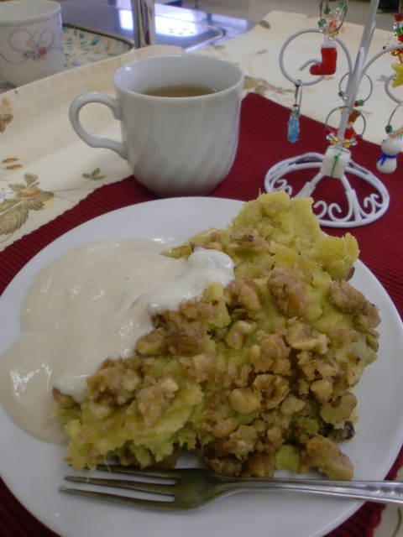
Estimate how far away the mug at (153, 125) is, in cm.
31.5
